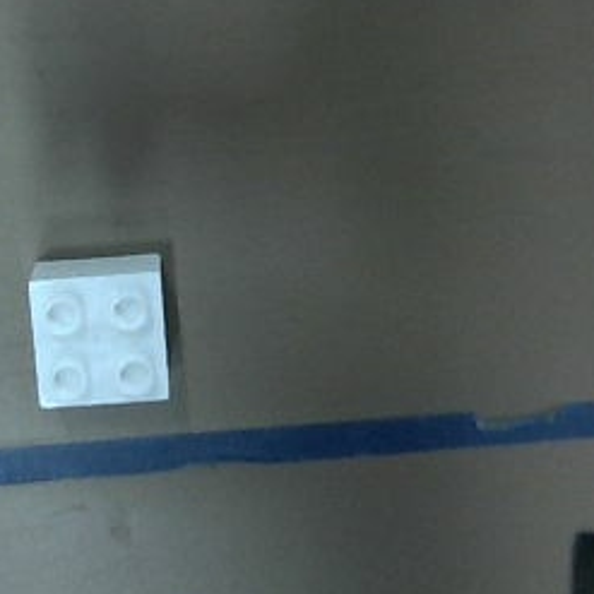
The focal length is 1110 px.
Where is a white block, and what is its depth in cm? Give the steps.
Pixel: (99, 323)
Edge pixels: (94, 258), (103, 402)
Apparent span = √((103 − 94)² + (402 − 258)²) = 144 px
Real span ≈ 3.5 cm
Distance from the camera = focal length × real span ÷ apparent span = 1110 × 3.5 ÷ 144 = 27.0 cm
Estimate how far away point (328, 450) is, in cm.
29.0
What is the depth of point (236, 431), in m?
0.289
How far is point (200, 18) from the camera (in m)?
0.273
